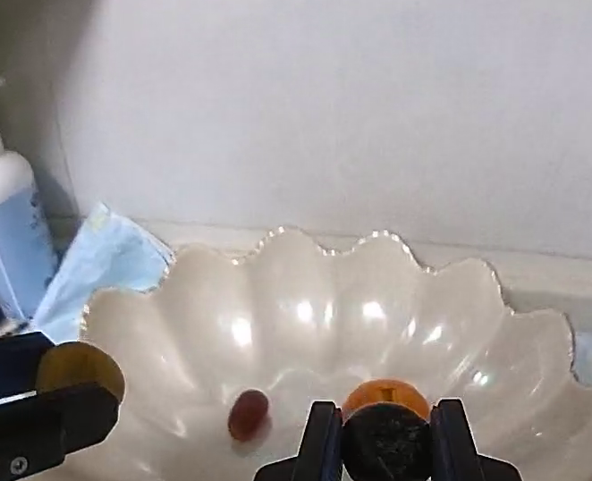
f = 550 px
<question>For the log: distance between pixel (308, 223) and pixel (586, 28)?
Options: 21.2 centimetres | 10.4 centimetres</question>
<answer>21.2 centimetres</answer>
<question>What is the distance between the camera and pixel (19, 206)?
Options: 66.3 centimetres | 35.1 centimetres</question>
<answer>35.1 centimetres</answer>
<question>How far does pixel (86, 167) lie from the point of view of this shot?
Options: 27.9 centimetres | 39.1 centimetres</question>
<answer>39.1 centimetres</answer>
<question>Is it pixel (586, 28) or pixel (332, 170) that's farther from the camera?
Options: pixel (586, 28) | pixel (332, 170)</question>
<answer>pixel (332, 170)</answer>
